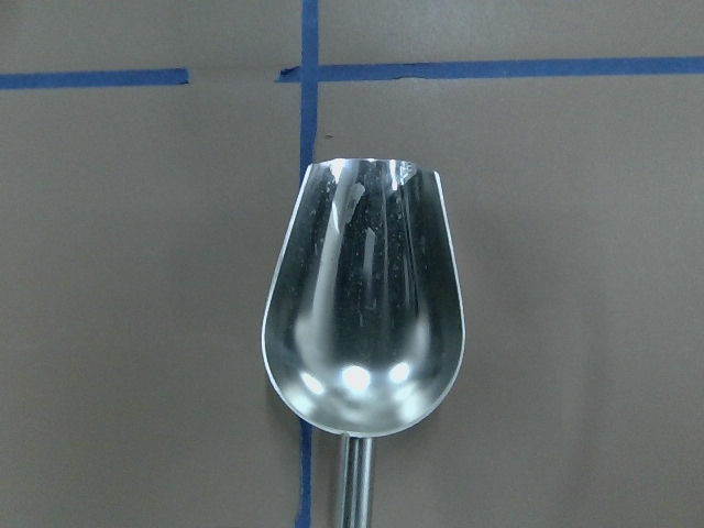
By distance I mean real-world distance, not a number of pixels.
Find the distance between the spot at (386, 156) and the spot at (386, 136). Looks like 12 millimeters.
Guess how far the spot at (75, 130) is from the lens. Depth: 302 millimeters.
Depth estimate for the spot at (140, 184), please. About 299 millimeters.
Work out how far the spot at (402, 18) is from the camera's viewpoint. I'd say 295 millimeters.
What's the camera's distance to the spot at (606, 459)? It's 278 millimeters away.
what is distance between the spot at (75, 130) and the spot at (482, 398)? Around 283 millimeters.
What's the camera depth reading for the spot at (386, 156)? Around 291 millimeters.
